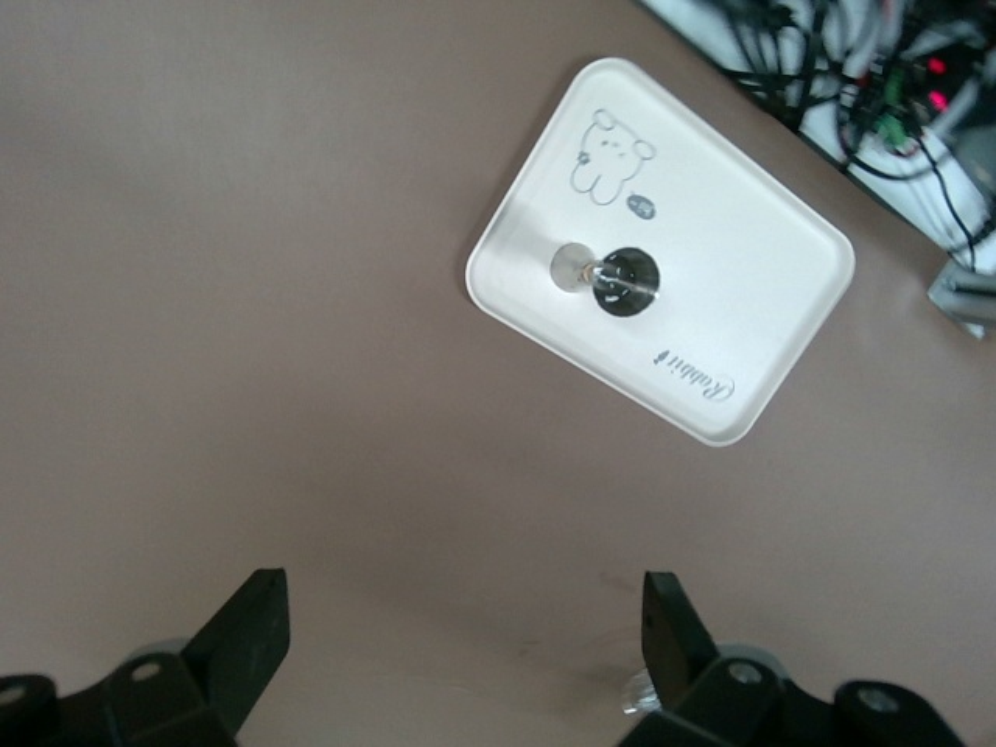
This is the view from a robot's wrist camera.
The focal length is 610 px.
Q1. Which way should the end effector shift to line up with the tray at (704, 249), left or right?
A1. right

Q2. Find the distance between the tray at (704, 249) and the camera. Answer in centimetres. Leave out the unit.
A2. 52.0

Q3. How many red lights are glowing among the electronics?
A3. Two red lights

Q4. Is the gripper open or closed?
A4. The gripper is open.

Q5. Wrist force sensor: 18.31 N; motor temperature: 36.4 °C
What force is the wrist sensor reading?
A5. 18.31 N

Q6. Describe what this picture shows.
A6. A white rectangular tray with a cartoon animal drawing and a small clear item with a dark round part sits on a brownish surface, with black gripper fingers at the bottom and wired electronics in the top right corner.

